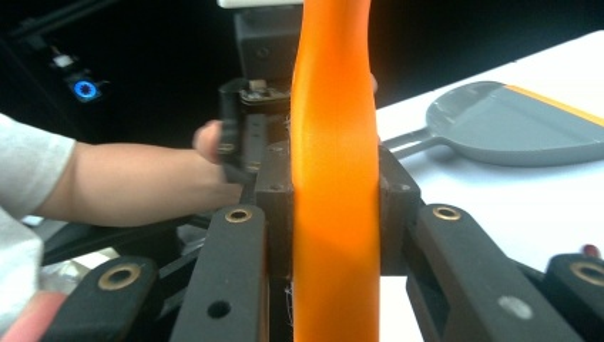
Q: How far is the handle located at (335, 143) from me, looking through this camera? Report lengths in centimeters. Answer in JSON.
A: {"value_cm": 7.4}
Q: which of the spot at pixel (539, 100) and the spot at pixel (23, 194) does the camera see from farther away
Answer in JSON.
A: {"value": "spot at pixel (539, 100)"}
Q: From the camera's point of view, is the spot at pixel (348, 136) or the spot at pixel (137, 201) farther away? Answer in JSON.
A: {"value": "spot at pixel (137, 201)"}
